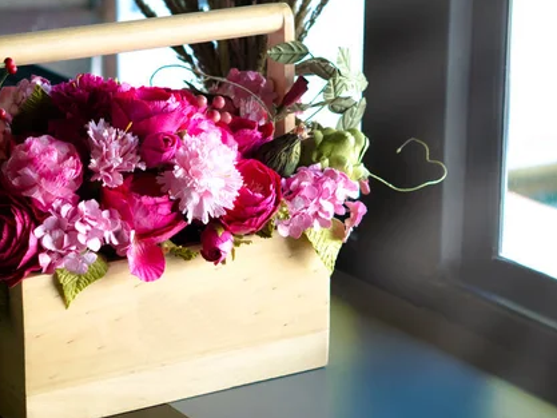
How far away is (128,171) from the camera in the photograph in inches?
48.5

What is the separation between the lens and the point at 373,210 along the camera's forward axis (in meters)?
1.68

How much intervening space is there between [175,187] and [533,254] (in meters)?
0.49

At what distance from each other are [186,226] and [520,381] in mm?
437

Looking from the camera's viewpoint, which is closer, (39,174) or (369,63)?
(39,174)

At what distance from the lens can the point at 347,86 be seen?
1.41 m

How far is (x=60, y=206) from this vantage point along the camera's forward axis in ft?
3.88

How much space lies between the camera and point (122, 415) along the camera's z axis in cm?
132

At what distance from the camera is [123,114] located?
1.25 m

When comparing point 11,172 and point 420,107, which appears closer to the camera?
point 11,172

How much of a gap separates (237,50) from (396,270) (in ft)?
1.18

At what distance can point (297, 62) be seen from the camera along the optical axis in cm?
140

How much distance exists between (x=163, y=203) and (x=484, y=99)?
1.58 feet

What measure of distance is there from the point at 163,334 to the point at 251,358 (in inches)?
4.8

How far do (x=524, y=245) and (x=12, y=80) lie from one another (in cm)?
115

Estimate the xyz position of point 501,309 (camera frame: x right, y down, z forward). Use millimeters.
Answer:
(266, 120, 1485)

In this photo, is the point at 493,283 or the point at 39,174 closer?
the point at 39,174

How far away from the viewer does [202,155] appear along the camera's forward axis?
1.22 m

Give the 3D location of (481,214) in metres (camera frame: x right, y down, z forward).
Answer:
(0.25, 0.01, 1.54)

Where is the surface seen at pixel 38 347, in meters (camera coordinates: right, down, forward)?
(-0.24, 0.14, 1.24)

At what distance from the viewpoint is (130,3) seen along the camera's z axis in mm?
2325
